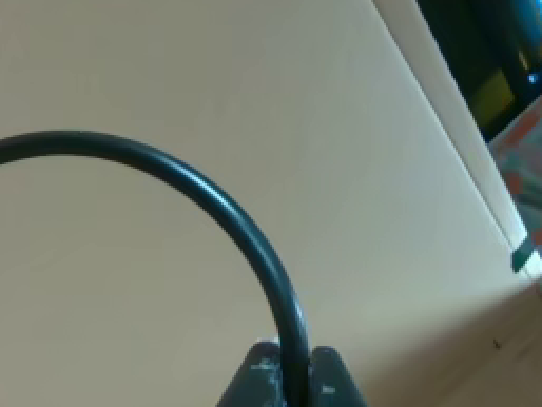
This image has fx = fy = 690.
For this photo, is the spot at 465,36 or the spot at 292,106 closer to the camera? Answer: The spot at 292,106
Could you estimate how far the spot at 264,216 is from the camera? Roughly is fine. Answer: 0.64 m
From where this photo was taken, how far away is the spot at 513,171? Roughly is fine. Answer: 2.93 m
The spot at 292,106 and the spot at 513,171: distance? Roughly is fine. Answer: 2.57 m
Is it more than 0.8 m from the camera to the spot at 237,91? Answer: No
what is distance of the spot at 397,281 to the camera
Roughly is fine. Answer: 0.81 m
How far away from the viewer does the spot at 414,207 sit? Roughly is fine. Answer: 0.76 m
